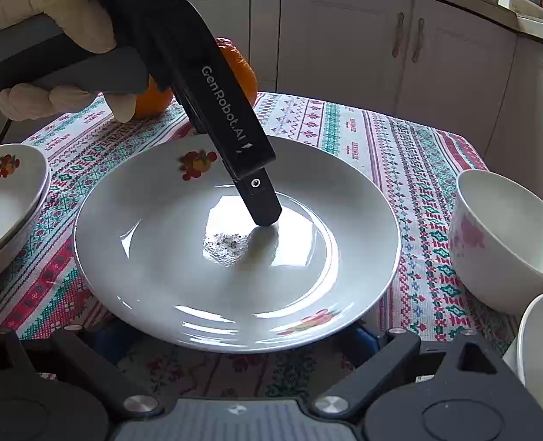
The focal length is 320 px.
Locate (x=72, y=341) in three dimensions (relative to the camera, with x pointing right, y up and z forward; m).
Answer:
(-0.054, -0.033, 0.072)

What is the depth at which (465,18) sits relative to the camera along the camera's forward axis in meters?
0.698

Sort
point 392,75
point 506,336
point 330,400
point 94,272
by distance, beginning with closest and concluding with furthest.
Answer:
point 330,400
point 94,272
point 506,336
point 392,75

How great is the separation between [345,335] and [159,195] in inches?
5.35

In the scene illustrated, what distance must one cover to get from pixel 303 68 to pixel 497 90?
651 millimetres

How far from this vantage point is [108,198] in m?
0.166

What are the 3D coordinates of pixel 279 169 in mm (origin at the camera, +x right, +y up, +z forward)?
(6, 34, 212)

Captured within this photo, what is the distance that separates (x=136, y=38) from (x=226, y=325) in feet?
0.470

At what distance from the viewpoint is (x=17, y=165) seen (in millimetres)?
209

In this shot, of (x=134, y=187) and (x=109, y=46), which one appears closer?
(x=109, y=46)

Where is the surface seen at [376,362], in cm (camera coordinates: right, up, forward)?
(2.7, -3.5, 7.3)

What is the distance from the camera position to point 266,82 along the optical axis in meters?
0.950

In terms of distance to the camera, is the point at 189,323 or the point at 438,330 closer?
the point at 189,323

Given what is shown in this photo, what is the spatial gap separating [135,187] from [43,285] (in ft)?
0.275

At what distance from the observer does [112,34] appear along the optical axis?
12.3cm

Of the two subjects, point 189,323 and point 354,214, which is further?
point 354,214

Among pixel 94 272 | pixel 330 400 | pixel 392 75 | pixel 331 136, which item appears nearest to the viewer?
pixel 330 400

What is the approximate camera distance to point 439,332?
15.8cm

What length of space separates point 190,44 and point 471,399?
0.148m

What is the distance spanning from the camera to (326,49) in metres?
0.859

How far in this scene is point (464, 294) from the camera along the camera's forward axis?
18.2cm

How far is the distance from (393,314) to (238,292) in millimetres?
87

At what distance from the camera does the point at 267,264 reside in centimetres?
16.5
